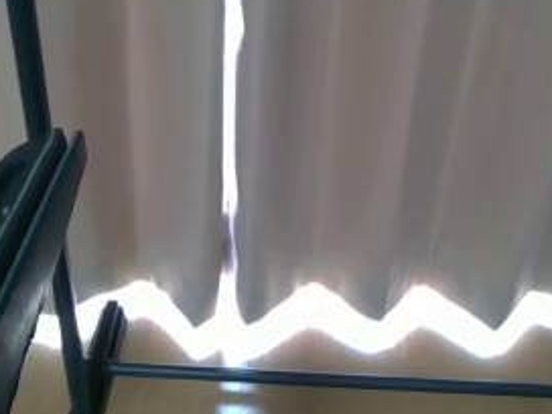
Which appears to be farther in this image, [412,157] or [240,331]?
[240,331]

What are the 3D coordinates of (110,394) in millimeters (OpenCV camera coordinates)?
(-222, 252, 902)

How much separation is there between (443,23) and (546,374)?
0.548 m

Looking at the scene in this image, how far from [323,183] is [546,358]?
433 mm

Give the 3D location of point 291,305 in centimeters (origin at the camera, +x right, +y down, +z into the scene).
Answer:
(2.4, 14.6, 99.8)

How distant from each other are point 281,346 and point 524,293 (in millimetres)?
368

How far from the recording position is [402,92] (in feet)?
2.475

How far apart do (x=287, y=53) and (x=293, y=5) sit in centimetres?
5.7

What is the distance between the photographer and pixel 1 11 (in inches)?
27.59

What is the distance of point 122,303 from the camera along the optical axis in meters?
1.011

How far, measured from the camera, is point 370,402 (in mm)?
913

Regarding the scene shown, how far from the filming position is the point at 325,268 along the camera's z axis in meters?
0.973

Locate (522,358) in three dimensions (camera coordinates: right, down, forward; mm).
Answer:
(363, 221, 980)

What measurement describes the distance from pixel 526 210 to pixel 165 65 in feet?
1.623

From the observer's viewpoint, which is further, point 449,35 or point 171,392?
point 171,392

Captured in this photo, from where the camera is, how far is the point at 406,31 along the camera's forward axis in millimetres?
709

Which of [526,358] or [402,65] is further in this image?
[526,358]

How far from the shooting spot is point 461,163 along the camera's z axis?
85.4 cm

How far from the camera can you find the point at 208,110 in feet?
2.495

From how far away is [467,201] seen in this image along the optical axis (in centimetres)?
88.7

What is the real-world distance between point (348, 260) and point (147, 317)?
0.315 meters
